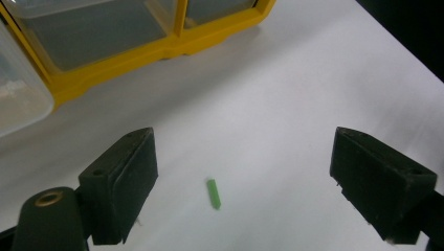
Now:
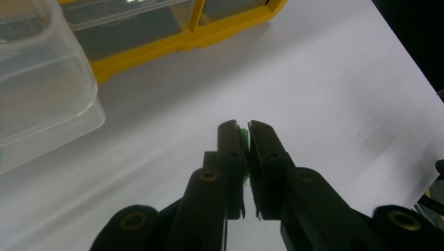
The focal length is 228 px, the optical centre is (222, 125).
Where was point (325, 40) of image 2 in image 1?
[319, 40]
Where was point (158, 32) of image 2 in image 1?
[139, 37]
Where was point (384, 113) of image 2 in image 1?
[397, 109]
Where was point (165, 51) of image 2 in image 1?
[150, 59]
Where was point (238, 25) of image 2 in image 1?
[227, 28]
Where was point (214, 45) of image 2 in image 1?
[203, 51]
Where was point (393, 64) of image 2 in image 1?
[393, 59]
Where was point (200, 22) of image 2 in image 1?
[186, 25]
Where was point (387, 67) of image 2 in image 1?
[389, 62]
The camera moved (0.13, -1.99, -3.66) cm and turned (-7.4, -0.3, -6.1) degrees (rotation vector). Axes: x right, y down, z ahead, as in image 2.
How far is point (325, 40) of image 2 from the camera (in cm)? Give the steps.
Match in image 1: (319, 40)
Lens distortion: small
With the camera's turn undone = (319, 40) rotated by (7.4, 0.3, 6.1) degrees = (337, 16)
Disparity in y = 16 − 40 = -24 px
Pixels from centre = 16 − 125 = -109 px
Depth = (focal length × move down − pixels from centre × move ahead) ÷ disparity = (228 × (-1.99) − (-109) × (-3.66)) ÷ (-24) = (-453.72 − 398.94) ÷ (-24) = -852.66 ÷ (-24) = 35.5 cm
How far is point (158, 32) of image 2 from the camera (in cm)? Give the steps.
Match in image 1: (139, 37)
Lens distortion: small
With the camera's turn undone = (139, 37) rotated by (7.4, 0.3, 6.1) degrees = (147, -8)
Disparity in y = -8 − 32 = -40 px
Pixels from centre = -8 − 125 = -133 px
Depth = (focal length × move down − pixels from centre × move ahead) ÷ disparity = (228 × (-1.99) − (-133) × (-3.66)) ÷ (-40) = (-453.72 − 486.78) ÷ (-40) = -940.5 ÷ (-40) = 23.5 cm
